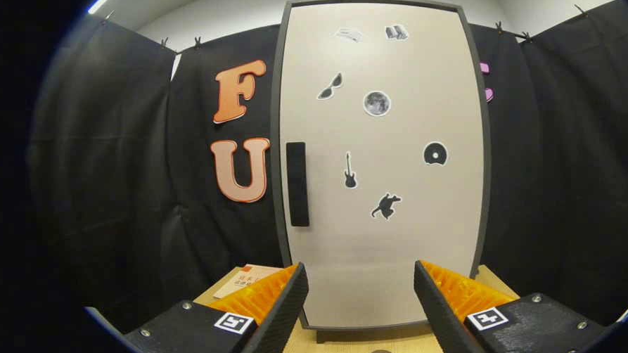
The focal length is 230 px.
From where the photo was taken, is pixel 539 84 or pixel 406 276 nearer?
pixel 406 276

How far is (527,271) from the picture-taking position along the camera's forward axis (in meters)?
0.732

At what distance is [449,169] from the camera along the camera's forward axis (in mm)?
337

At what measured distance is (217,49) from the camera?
997 millimetres

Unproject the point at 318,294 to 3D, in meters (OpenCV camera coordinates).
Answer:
(-0.002, 0.269, 0.402)

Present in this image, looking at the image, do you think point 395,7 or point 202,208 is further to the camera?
point 202,208

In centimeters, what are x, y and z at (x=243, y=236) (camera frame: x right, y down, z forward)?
(-34.2, 32.2, 102.8)

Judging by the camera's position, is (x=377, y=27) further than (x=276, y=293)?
Yes

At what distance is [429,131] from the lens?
13.32 inches

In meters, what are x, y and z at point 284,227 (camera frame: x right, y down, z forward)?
(-0.054, 0.102, 0.394)

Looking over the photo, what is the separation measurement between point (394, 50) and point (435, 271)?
1.312 ft

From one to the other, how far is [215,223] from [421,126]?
1.057 m

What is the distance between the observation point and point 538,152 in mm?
711

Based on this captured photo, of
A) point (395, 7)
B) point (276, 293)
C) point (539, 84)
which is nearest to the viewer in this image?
point (276, 293)

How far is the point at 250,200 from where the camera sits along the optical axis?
997 millimetres

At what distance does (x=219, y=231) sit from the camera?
1.060 m

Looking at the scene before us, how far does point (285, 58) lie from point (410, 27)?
0.821 feet

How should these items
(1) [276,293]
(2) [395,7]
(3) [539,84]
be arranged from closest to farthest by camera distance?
(1) [276,293] → (2) [395,7] → (3) [539,84]

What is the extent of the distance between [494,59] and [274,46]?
1119 millimetres

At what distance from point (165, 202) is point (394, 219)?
43.75 inches

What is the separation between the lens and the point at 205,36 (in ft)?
3.417

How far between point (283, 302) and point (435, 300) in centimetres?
7.6

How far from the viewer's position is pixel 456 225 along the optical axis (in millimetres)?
344
